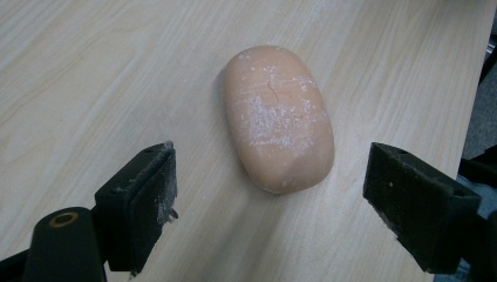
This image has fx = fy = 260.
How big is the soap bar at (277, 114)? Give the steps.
True size ≈ 9.1 cm
Endpoints: (259, 45), (297, 191)
Apparent size = √((297 - 259)² + (191 - 45)²) = 151 px
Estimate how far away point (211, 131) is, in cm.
16.1
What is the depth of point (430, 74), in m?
0.192
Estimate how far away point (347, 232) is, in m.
0.151
